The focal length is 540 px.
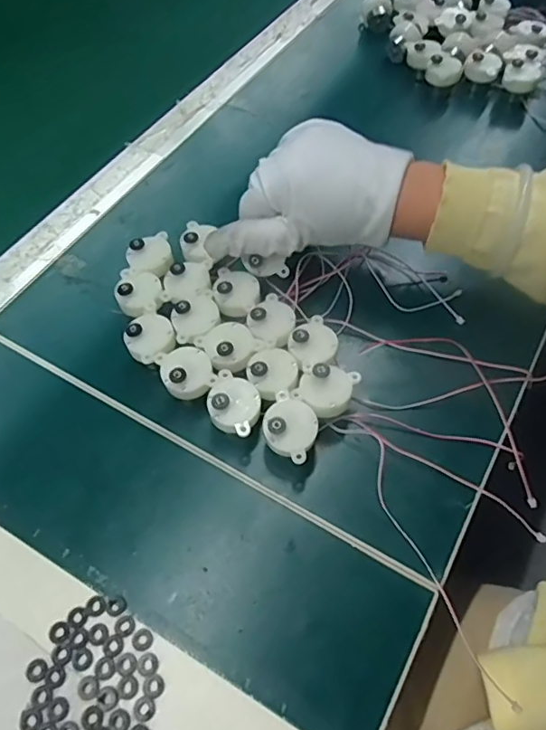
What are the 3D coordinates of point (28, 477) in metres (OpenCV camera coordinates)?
(-0.149, 0.069, 0.325)

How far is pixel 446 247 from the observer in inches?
13.84

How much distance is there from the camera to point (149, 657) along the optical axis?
0.27 metres

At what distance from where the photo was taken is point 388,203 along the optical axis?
34.4 centimetres

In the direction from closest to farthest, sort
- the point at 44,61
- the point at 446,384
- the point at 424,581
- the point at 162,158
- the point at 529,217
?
the point at 424,581 → the point at 529,217 → the point at 446,384 → the point at 162,158 → the point at 44,61

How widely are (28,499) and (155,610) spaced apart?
102 mm

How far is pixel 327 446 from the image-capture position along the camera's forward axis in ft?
1.10

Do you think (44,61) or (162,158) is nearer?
(162,158)

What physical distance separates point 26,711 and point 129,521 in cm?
10.1

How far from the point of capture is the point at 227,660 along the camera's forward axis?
271 mm

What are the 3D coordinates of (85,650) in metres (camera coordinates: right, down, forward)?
(-0.096, 0.147, 0.271)

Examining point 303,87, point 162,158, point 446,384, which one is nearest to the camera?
point 446,384

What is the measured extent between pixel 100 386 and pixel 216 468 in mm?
99

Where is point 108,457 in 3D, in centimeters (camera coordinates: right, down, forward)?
(-10.2, 5.8, 33.3)

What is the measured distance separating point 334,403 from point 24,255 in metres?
0.28

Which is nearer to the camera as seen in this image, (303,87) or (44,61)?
(303,87)

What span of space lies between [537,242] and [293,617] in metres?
0.26

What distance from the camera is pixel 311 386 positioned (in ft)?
1.08

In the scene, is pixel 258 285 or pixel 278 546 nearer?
pixel 278 546

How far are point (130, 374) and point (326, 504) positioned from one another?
156mm

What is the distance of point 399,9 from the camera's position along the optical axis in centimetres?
57.0

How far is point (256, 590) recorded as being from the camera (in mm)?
292

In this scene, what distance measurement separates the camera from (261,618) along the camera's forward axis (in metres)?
0.28
